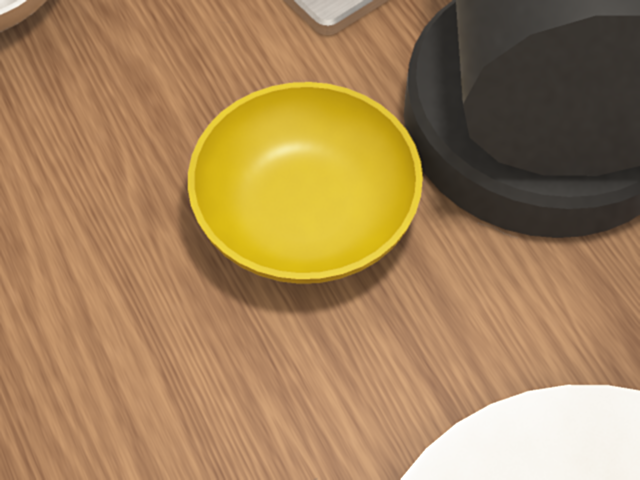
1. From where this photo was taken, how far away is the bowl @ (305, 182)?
20.2 inches
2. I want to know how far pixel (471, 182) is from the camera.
19.0 inches
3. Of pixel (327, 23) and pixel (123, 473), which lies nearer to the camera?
pixel (123, 473)
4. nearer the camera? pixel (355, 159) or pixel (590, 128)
pixel (590, 128)
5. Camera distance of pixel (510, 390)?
18.2 inches
